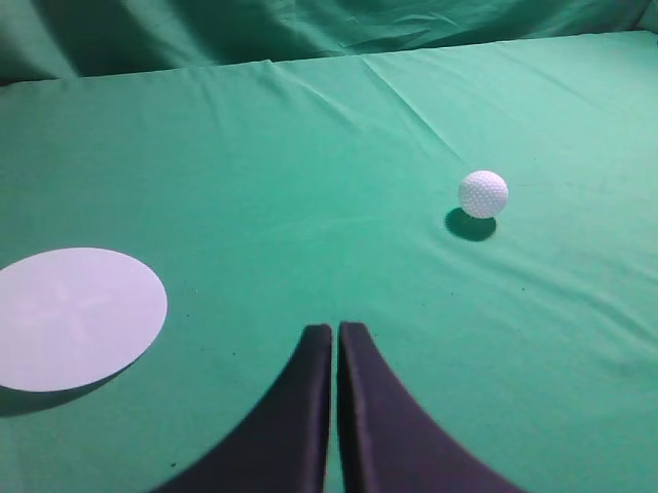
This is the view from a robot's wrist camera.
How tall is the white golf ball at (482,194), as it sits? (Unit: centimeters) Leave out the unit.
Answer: 3.9
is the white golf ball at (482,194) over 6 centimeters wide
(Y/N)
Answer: N
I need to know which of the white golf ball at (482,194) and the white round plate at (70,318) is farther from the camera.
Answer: white golf ball
